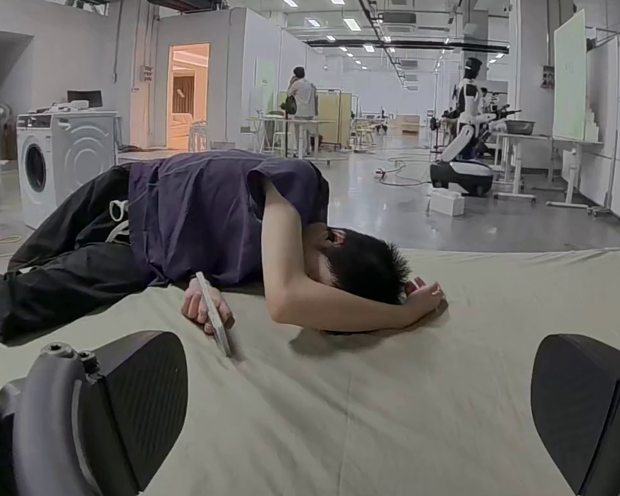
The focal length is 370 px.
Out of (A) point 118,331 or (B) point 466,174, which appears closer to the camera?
(A) point 118,331

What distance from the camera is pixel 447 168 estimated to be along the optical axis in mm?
3746

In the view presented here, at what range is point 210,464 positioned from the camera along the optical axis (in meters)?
0.370

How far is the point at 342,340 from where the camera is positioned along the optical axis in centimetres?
61.0

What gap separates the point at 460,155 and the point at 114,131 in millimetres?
3560

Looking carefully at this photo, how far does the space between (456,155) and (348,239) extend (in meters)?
3.650

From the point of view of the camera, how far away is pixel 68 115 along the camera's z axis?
79.88 inches

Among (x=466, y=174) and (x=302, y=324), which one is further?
(x=466, y=174)

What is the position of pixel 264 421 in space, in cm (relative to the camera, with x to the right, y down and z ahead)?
(-6.1, 22.0, 44.0)

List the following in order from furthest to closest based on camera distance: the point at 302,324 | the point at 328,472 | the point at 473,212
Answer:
the point at 473,212 > the point at 302,324 > the point at 328,472

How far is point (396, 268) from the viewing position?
2.235 feet

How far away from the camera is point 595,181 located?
308.7 cm

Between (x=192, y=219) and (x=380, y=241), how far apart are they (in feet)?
1.301

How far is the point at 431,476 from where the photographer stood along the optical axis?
347 millimetres

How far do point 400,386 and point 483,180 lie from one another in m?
3.736

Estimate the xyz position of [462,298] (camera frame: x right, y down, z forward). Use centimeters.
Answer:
(30.9, 11.5, 72.3)

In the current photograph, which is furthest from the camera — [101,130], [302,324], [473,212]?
[473,212]

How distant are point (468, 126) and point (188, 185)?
366.1 centimetres

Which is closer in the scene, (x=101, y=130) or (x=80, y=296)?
(x=80, y=296)

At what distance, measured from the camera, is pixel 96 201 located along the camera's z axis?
81.5 cm

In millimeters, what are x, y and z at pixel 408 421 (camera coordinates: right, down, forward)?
(115, 225, 432)

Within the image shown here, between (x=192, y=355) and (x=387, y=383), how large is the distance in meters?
0.295

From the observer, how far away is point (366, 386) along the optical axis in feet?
1.652
